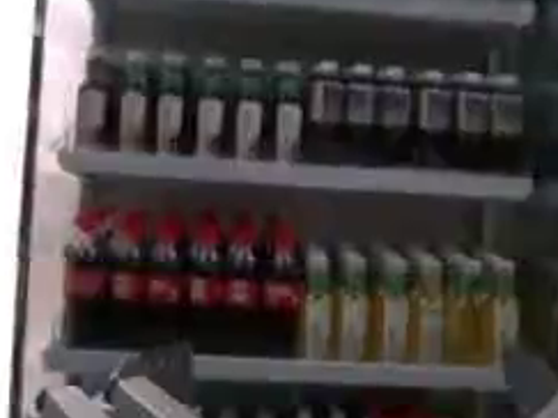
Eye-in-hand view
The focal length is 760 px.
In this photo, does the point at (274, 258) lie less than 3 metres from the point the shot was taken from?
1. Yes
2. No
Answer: 1
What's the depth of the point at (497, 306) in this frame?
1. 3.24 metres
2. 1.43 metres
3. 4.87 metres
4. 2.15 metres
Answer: 2
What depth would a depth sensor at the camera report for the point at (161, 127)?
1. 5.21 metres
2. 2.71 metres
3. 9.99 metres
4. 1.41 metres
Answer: 4
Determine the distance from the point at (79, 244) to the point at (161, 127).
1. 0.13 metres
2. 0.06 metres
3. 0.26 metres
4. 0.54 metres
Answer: 3
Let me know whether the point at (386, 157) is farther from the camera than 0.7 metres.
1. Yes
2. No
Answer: 1
